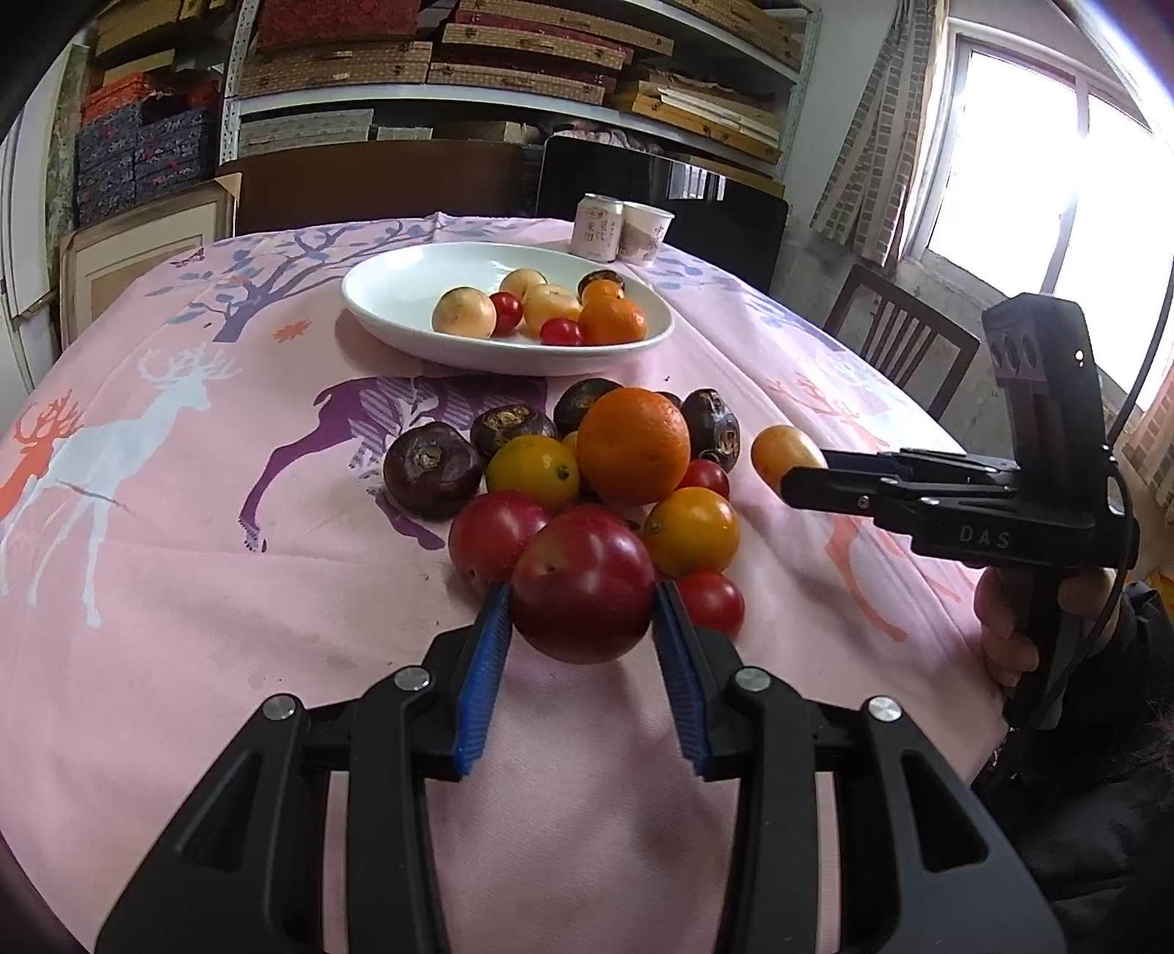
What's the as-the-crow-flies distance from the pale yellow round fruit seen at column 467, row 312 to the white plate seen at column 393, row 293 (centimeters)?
My estimate is 11.9 centimeters.
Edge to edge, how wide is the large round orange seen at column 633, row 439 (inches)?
Close to 1.6 inches.
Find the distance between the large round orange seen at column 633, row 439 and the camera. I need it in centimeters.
15.8 centimeters from the camera.
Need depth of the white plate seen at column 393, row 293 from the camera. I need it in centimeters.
Roughly 31.9 centimeters from the viewpoint.
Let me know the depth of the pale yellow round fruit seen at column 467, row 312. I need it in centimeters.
That's 25.1 centimeters.
